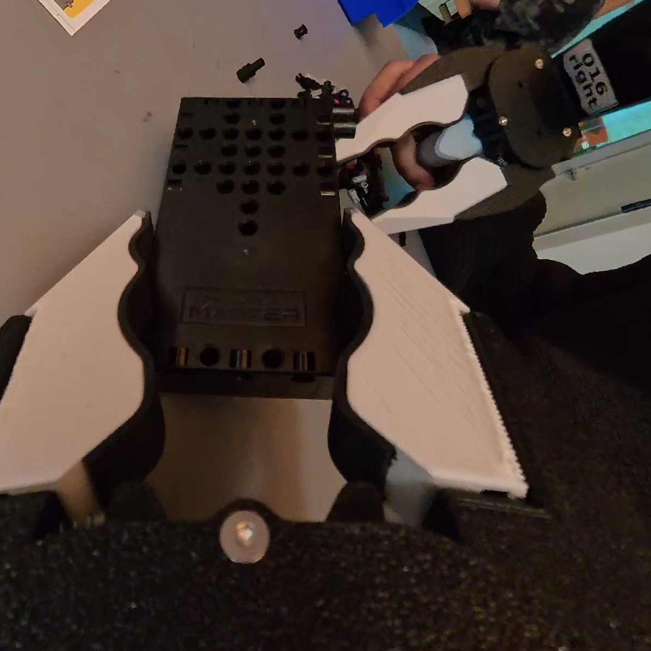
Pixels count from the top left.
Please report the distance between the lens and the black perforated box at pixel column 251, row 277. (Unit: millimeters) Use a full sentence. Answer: The black perforated box at pixel column 251, row 277 sits 120 mm from the camera.
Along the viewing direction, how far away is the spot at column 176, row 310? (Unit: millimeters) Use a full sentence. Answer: The spot at column 176, row 310 sits 114 mm from the camera.
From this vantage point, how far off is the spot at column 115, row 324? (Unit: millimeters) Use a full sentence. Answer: From the look of it, the spot at column 115, row 324 is 83 mm from the camera.
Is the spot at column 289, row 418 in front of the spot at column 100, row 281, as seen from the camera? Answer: No
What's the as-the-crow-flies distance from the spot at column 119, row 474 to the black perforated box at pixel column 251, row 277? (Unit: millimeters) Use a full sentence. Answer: The spot at column 119, row 474 and the black perforated box at pixel column 251, row 277 sit about 65 mm from each other.
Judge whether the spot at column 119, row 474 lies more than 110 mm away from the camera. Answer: No
